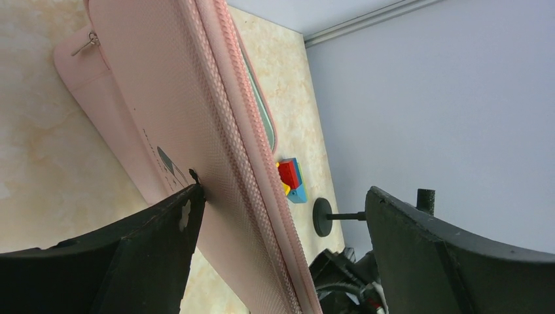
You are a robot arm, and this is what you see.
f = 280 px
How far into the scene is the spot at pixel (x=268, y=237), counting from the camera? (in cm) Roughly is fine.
I'd say 12 centimeters.
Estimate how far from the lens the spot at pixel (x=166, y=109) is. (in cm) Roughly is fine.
Maybe 16 centimeters.
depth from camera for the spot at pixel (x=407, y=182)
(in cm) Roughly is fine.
It's about 88 centimeters away.
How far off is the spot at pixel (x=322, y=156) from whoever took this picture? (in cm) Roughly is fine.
That's 88 centimeters.
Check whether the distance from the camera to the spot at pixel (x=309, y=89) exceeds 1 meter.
no
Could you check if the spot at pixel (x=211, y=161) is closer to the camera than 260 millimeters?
yes
